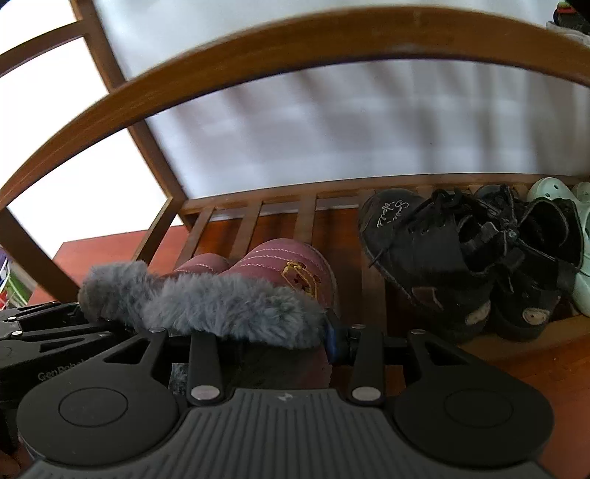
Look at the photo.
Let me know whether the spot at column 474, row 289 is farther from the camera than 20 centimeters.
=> No.
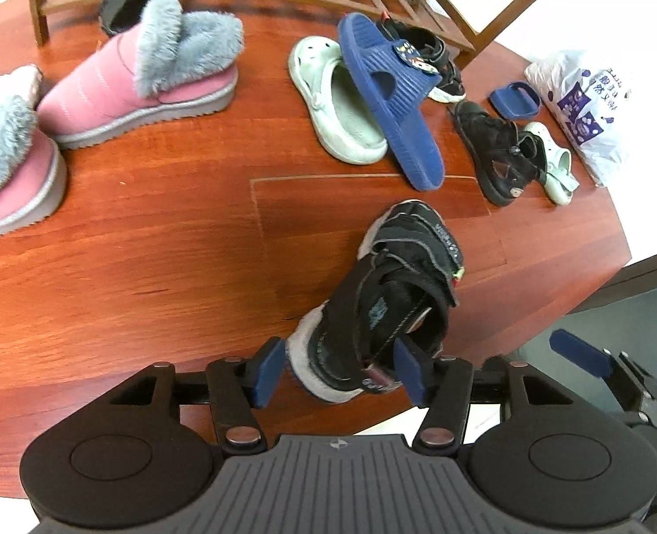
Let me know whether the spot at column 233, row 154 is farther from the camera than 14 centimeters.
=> Yes.
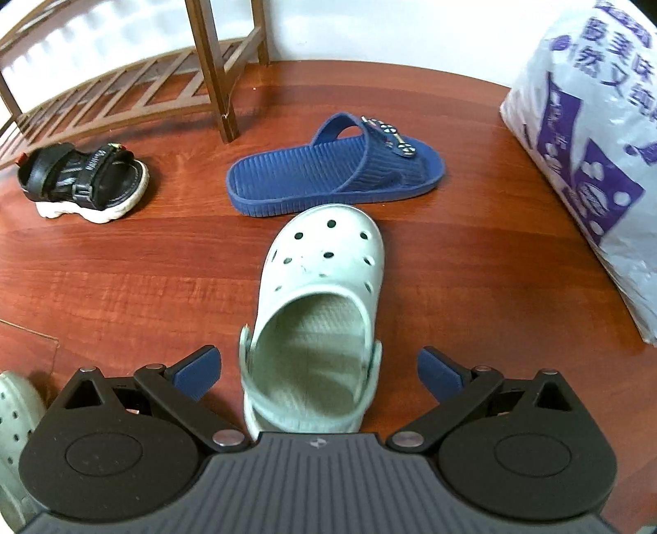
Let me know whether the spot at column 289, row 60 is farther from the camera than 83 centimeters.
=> No.
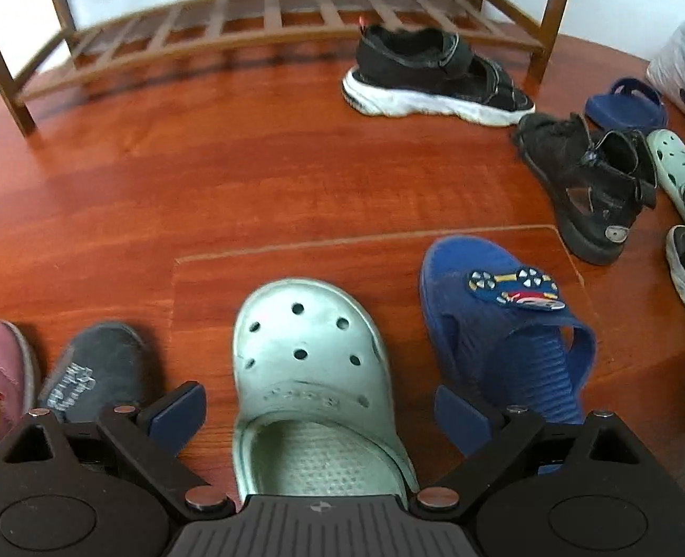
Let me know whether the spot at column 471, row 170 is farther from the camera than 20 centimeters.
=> Yes.
